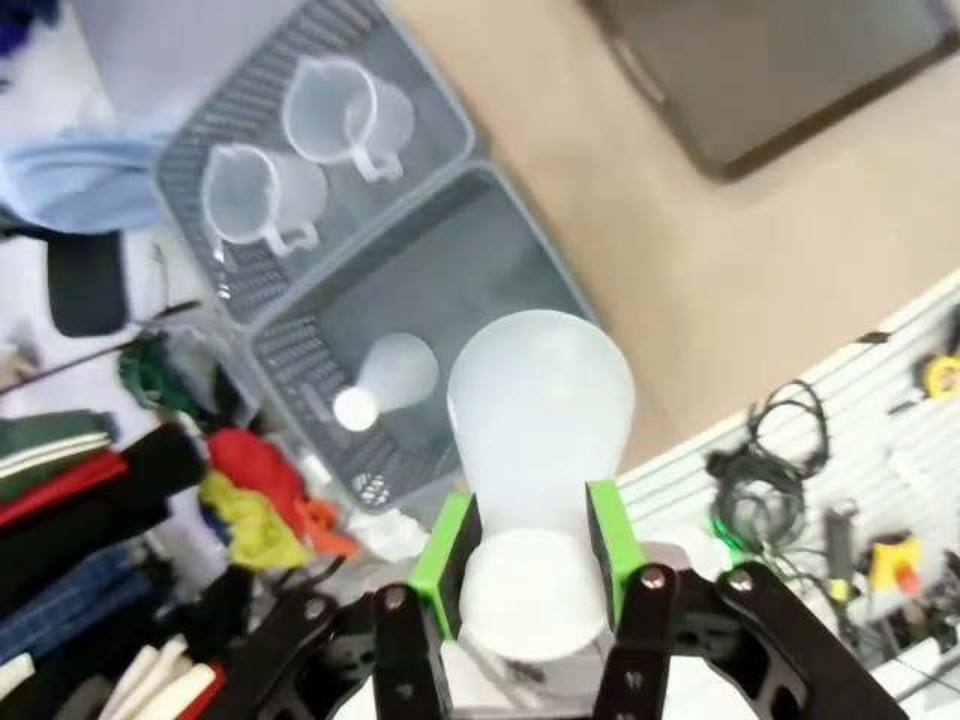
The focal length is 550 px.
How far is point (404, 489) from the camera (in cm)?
53.6
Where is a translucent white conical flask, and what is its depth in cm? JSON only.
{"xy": [398, 375], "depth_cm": 54.0}
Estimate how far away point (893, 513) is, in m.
0.665
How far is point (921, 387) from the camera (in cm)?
59.3
